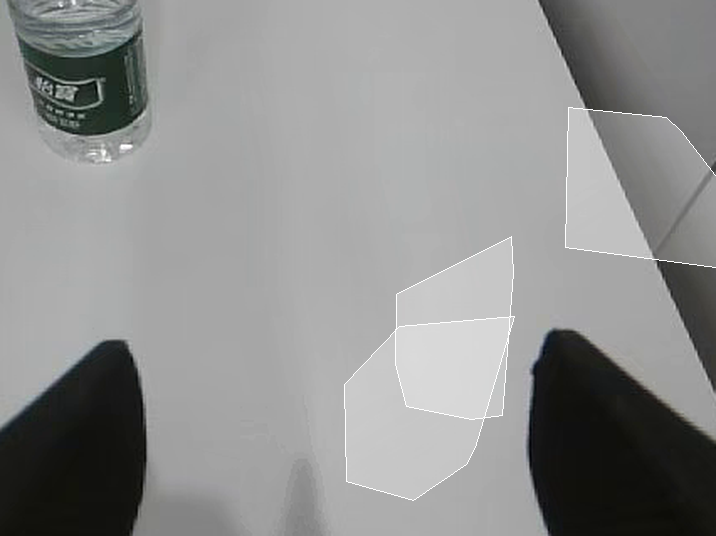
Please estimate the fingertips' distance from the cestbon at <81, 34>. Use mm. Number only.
318

